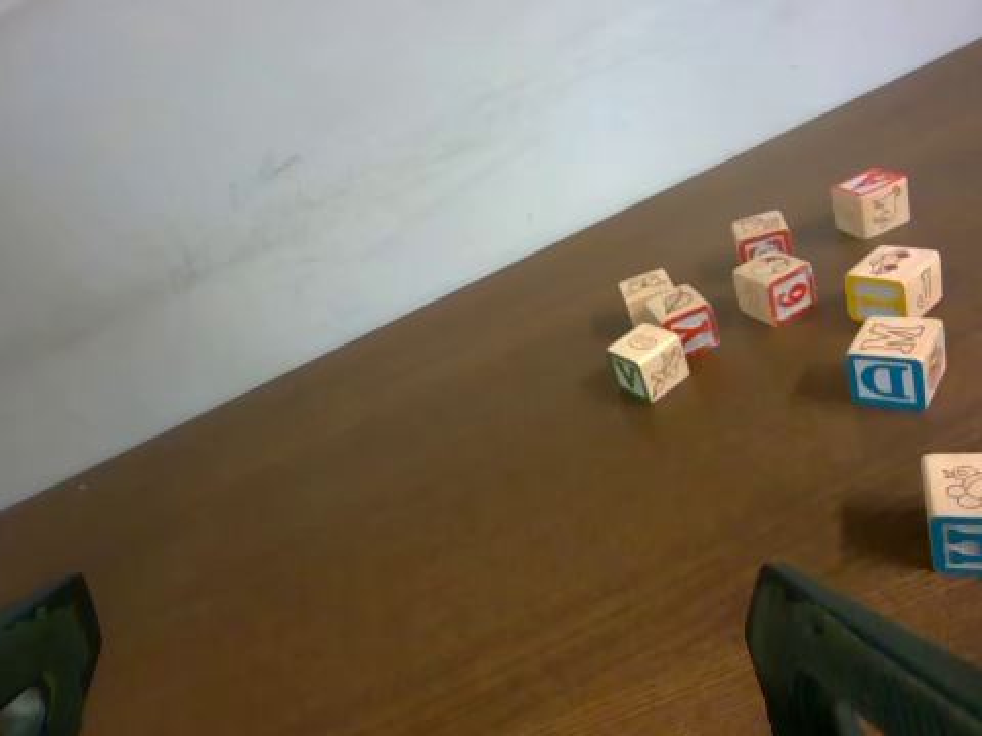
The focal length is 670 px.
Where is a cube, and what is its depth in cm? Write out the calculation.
Location: (901, 350)
Endpoints: (897, 317), (897, 407)
Span in pixels = 407 - 317 = 90 px
Physical span ≈ 4.2 cm
Depth = focal length × physical span / span in pixels = 670 × 4.2 / 90 = 31.3 cm
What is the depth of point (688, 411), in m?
0.362
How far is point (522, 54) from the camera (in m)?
0.551
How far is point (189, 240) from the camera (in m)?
0.585
